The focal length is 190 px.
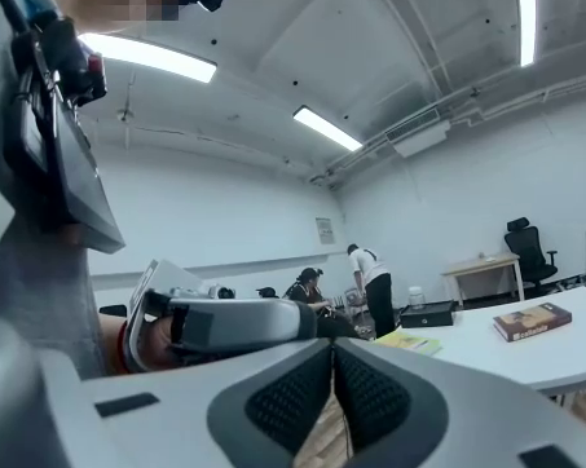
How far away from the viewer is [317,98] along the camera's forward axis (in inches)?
94.51

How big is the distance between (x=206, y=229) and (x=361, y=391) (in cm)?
272.0

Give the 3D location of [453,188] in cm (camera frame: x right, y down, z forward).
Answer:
(266.4, -82.4, 255.8)

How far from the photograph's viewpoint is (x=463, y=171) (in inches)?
94.74

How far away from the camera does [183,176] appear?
8.233 feet

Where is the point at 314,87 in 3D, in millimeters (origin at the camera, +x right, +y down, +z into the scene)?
(212, -1926, 2219)

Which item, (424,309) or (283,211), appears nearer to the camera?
(424,309)

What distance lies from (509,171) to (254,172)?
4.19m

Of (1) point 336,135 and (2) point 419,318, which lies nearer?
(2) point 419,318

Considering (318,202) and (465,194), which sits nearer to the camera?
(465,194)

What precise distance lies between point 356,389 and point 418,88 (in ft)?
11.76

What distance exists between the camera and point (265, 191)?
3297 millimetres

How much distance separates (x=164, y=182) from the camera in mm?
2339

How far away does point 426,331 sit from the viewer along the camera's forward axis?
0.64m

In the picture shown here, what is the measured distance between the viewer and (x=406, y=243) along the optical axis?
10.577ft

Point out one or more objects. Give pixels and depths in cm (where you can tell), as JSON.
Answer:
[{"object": "brown book", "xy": [532, 322]}, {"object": "yellow-green book", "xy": [409, 341], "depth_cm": 56.5}]

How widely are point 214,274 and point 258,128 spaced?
2.13 m

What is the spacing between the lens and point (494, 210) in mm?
2030
